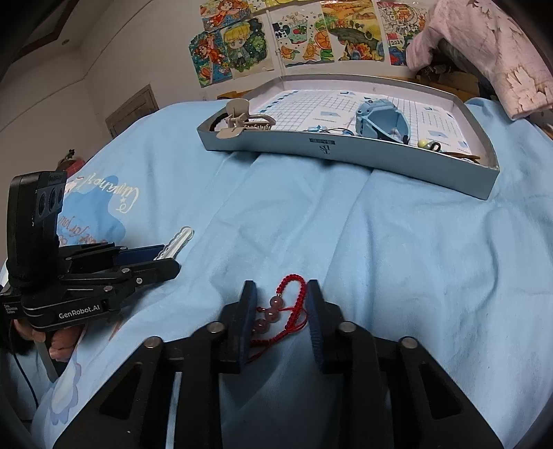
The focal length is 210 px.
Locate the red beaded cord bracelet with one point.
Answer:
(278, 308)

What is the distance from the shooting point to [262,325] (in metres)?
0.110

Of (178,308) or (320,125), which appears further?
(320,125)

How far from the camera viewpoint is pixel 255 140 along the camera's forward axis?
0.703ft

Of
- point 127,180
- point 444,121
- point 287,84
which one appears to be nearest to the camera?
point 444,121

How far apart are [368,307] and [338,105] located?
286mm

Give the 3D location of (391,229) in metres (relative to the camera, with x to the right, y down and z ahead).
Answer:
(0.074, -0.002, 0.126)

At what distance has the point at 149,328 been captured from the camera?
0.101 metres

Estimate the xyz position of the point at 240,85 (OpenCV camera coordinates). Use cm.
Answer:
(-22.1, -85.0, 100.0)

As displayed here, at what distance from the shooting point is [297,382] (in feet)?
0.285

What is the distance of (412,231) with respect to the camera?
12.1 centimetres

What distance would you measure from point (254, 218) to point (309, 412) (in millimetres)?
135

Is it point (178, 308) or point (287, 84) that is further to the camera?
point (287, 84)

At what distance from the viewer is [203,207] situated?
0.196 metres

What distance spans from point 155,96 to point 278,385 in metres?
1.813

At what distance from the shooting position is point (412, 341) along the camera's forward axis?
0.208 ft

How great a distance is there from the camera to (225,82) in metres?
1.001

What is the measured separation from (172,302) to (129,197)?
0.206m
